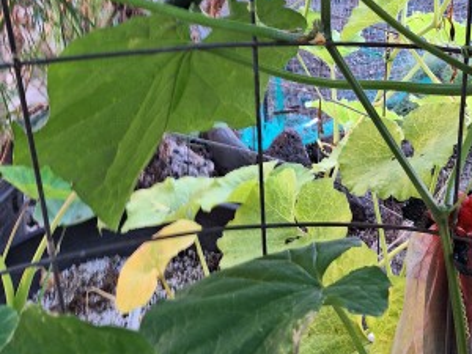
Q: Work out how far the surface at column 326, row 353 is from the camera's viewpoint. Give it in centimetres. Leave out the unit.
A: 102.9
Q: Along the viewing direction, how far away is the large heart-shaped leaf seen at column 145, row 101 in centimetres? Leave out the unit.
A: 84.1
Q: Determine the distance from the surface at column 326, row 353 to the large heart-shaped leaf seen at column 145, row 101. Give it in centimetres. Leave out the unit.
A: 33.7
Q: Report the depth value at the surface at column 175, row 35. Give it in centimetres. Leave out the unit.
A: 82.5
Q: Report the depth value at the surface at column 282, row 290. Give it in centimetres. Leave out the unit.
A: 74.5
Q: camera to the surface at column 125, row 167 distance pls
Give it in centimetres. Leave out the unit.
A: 85.9
